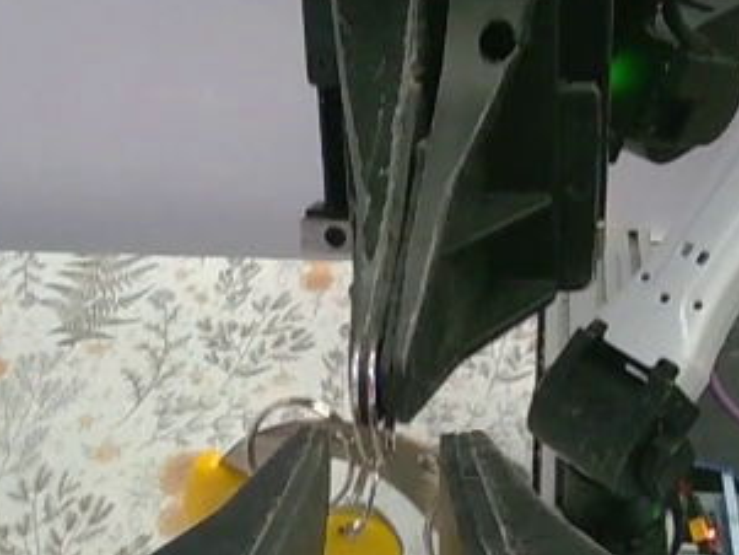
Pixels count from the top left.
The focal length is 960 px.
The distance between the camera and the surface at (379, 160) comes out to 0.193 meters.
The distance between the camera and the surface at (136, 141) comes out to 0.865 meters.
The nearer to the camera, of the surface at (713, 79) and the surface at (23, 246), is the surface at (713, 79).
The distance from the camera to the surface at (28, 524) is 0.650 meters.
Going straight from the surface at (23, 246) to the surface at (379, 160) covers 0.844 meters.
